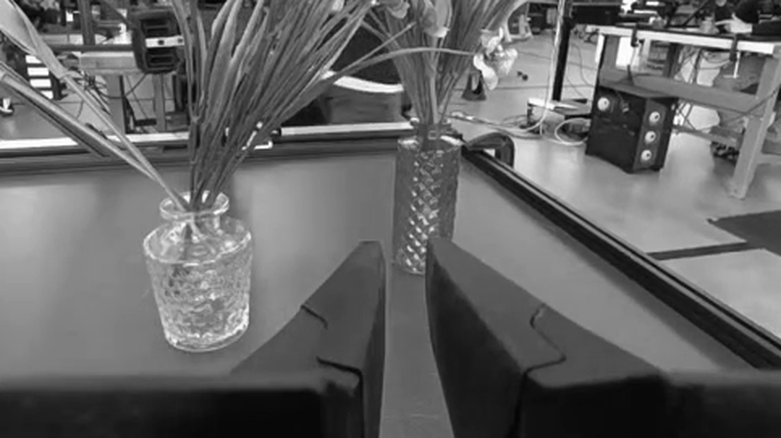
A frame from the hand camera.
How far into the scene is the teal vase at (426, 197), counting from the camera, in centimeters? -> 42.8 cm
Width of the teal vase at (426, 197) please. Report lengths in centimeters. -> 4.9 cm
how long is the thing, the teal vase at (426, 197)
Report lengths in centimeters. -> 13.0 cm
